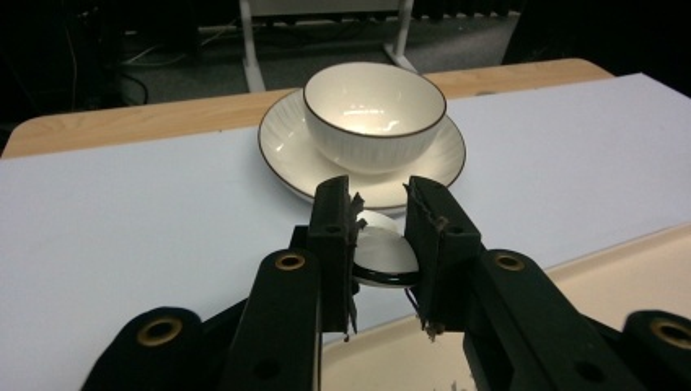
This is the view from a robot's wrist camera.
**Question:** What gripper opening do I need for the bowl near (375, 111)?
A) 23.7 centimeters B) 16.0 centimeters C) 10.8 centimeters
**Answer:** C

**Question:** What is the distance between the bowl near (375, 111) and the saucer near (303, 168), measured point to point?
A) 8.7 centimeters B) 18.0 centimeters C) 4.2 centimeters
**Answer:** A

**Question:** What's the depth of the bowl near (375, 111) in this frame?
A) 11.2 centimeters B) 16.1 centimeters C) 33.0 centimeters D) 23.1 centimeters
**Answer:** C

